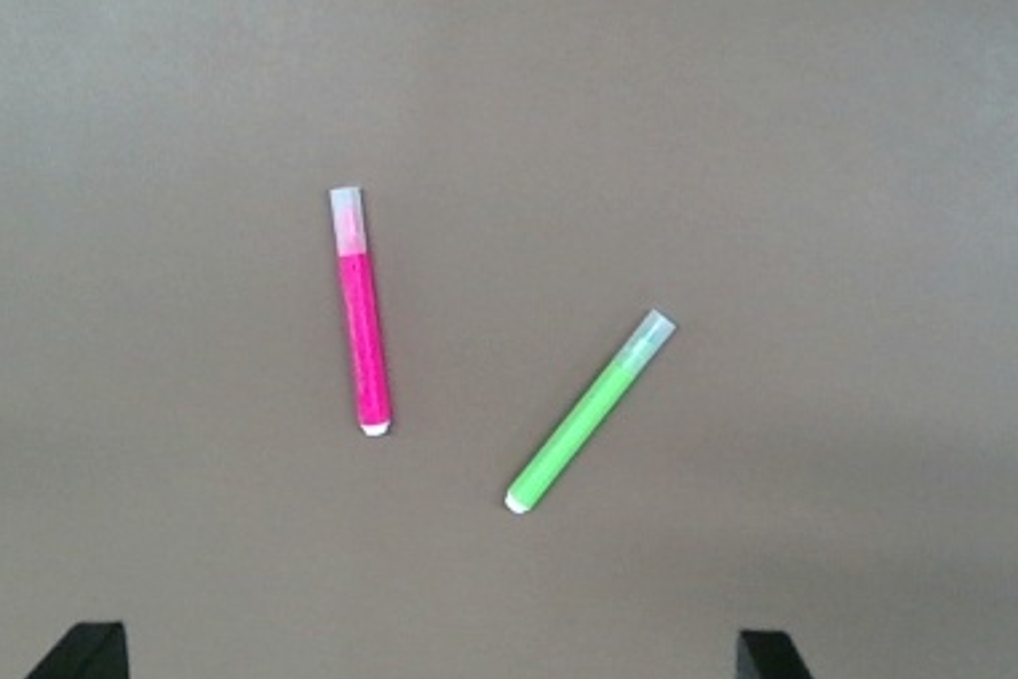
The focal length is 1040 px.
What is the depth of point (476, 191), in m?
0.549
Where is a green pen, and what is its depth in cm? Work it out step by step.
Location: (591, 415)
Edge pixels: (513, 509), (665, 316)
Size in pixels = sqrt((665 - 513)^2 + (509 - 316)^2) = 246 px
Physical size: about 13.2 cm
Distance = focal length * physical size / size in pixels = 1040 * 13.2 / 246 = 55.8 cm
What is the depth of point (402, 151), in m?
0.547
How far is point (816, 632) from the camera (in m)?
0.574
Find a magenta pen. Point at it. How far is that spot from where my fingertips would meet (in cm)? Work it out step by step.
Where the fingertips would meet: pixel (443, 656), depth: about 16.4 cm
Magenta pen: pixel (359, 319), depth: about 54.9 cm
Forward = object depth - fingertip depth = 54.9 - 16.4 = 38.5 cm
Right of the fingertips: about -7.0 cm
Down from the fingertips: about -3.9 cm
Straight-line distance = sqrt(forward^2 + right^2 + down^2) = sqrt(38.5^2 + (-7.0)^2 + (-3.9)^2) = 39.3 cm
